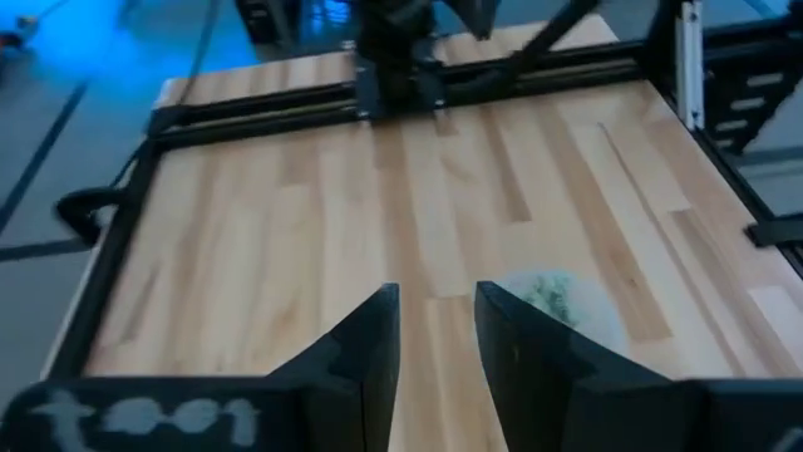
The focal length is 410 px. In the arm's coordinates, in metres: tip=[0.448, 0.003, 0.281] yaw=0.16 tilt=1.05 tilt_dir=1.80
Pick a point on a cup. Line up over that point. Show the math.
Cup: at (567, 308)
Where the gripper would land: below the image
Gap right in the image ≈ 0.095 m
Gap up in the image ≈ 0.102 m
Image right, in the arm's axes = (cos(yaw), sin(yaw)) = (cos(0.16), sin(0.16)) = (0.987, 0.159)
Image up, in the arm's axes = (-sin(yaw), cos(yaw)) = (-0.159, 0.987)
Move = gap right × image right + gap up × image up = 0.095 × (0.987, 0.159) + 0.102 × (-0.159, 0.987) = (0.078, 0.116) m
Goal = tip + move = (0.448, 0.003) + (0.078, 0.116) = (0.526, 0.119) m
Distance to move = √(0.078² + 0.116²) = 0.140 m
Lined up before the move (within 0.02 m)? 0.140 ≥ 0.02, so no
